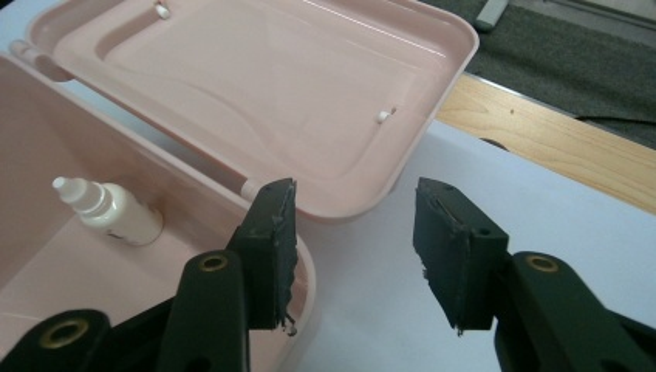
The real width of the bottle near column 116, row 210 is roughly 3.0 centimeters.
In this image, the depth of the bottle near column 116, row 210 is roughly 20.7 centimeters.
